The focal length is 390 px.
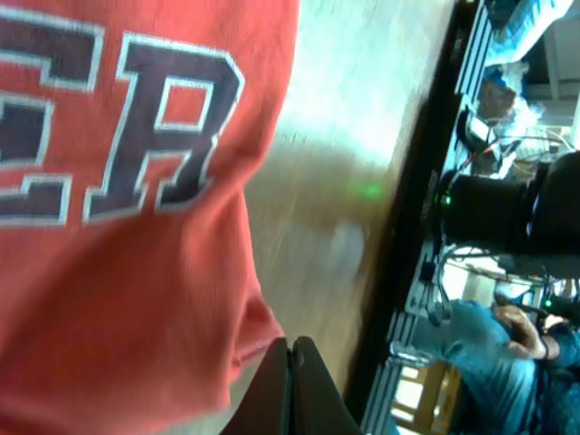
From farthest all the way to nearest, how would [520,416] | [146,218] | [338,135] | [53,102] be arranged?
[520,416] → [338,135] → [146,218] → [53,102]

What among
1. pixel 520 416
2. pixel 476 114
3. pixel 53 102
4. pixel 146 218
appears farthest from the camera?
pixel 520 416

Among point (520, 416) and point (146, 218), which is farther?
point (520, 416)

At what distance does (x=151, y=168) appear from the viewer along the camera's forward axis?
10.5 centimetres

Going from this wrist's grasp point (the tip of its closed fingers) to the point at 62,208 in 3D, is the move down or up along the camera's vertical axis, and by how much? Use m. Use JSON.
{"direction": "up", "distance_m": 0.036}

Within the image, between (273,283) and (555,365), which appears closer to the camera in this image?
(273,283)

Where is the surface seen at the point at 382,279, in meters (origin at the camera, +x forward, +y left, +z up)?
(0.338, -0.080, -0.054)

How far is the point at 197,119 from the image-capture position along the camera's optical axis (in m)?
0.104

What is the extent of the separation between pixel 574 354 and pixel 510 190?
3.657ft

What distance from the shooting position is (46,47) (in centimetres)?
7.6

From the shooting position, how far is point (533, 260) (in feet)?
0.934

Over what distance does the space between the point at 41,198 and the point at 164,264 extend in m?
0.035

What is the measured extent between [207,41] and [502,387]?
1.169 metres

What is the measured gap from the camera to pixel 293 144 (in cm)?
22.2

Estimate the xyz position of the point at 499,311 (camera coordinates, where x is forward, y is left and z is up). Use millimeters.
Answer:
(956, -518, -231)

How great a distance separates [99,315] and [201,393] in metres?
0.037

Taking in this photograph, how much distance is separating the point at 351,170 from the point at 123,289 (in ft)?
0.628

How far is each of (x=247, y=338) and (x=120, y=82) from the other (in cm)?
13.2

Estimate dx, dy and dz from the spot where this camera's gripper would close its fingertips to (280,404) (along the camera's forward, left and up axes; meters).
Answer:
(-0.032, 0.002, 0.004)

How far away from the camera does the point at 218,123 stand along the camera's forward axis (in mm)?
109

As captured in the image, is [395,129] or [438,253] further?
[438,253]

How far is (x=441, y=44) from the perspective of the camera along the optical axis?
0.350 meters

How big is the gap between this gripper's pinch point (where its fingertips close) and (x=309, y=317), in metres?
0.173

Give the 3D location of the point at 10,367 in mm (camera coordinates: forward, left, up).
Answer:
(106, 76, -41)

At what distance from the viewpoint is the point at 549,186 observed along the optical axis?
0.279m

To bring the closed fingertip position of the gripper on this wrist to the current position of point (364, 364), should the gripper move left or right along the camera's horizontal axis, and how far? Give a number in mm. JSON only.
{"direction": "right", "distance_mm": 62}

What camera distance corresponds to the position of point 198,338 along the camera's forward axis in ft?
0.370
